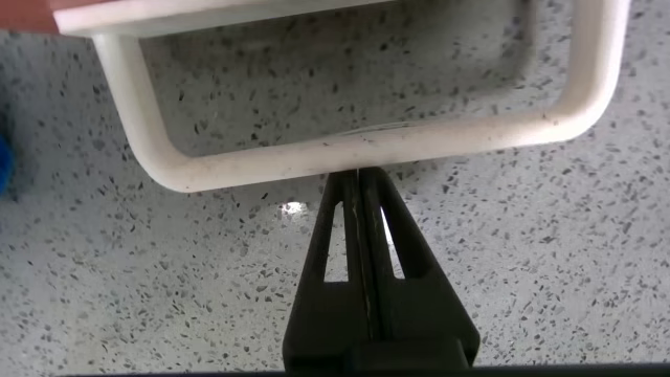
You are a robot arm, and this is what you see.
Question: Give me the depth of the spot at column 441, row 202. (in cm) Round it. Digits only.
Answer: 15

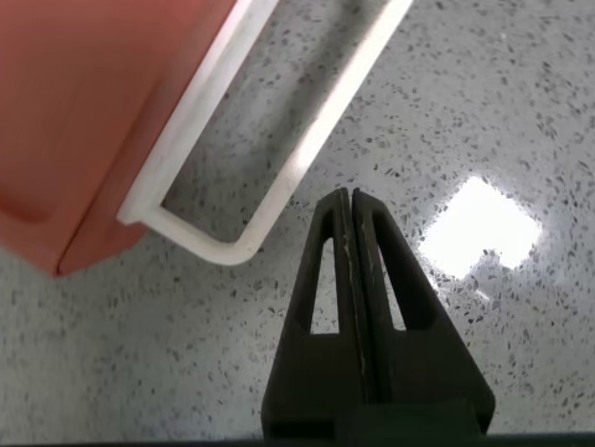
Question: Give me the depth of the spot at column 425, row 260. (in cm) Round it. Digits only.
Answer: 21

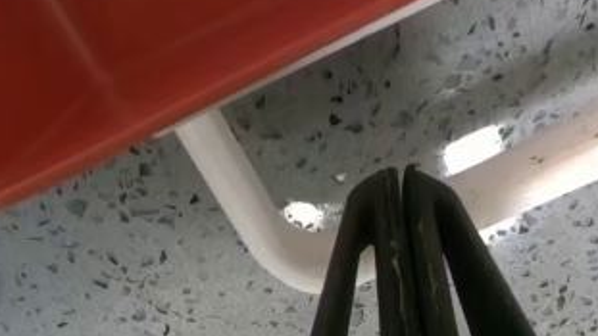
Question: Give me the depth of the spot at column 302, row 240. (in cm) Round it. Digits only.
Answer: 15

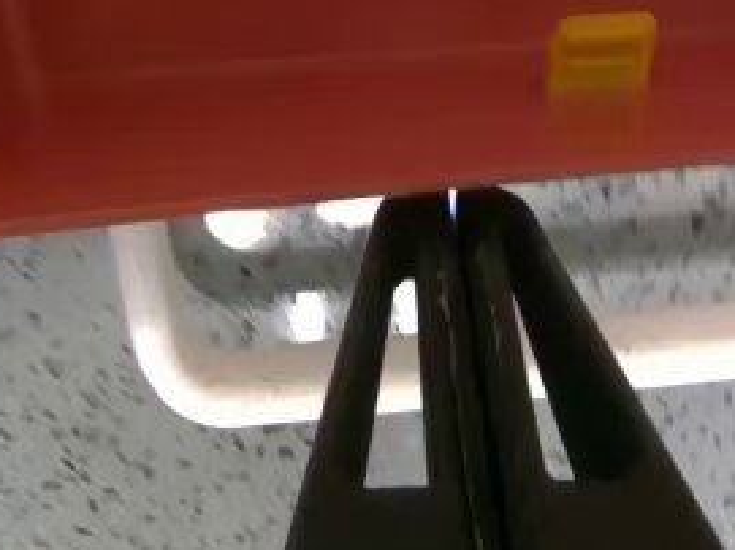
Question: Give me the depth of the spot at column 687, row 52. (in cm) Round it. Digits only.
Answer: 16

